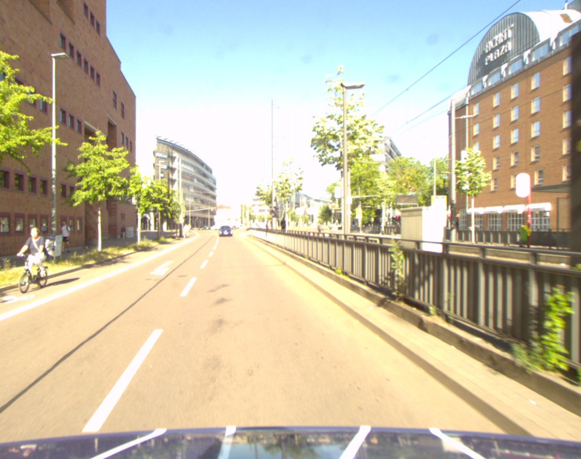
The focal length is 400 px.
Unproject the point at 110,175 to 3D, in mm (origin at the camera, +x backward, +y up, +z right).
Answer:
(-19547, 2857, -9559)

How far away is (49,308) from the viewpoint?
26.1ft

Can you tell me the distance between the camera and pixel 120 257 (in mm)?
20460

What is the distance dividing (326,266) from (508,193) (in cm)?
5133

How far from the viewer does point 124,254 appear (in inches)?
857

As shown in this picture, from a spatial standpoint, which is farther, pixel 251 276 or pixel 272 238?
pixel 272 238

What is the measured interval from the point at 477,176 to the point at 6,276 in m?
24.2

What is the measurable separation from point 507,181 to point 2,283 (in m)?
57.4

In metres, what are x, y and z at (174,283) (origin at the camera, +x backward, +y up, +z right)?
(-11.45, -1.60, -3.58)

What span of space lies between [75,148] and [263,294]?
65.3 feet

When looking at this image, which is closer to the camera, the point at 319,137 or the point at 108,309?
the point at 108,309

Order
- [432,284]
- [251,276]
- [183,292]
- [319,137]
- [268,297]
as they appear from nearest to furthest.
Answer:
1. [432,284]
2. [268,297]
3. [183,292]
4. [319,137]
5. [251,276]

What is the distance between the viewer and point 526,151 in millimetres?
51866

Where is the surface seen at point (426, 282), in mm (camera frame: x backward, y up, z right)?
(-5464, -685, 1675)

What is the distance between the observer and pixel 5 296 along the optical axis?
9.42 m

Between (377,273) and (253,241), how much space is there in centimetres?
2776

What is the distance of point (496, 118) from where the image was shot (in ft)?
188

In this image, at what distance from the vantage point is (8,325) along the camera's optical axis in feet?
21.2

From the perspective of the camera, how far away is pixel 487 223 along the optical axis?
59.1 m

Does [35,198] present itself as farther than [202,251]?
No

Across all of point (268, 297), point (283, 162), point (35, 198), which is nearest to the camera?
point (268, 297)

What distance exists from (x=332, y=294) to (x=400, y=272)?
106 inches

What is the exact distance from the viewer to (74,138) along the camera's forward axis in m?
23.0
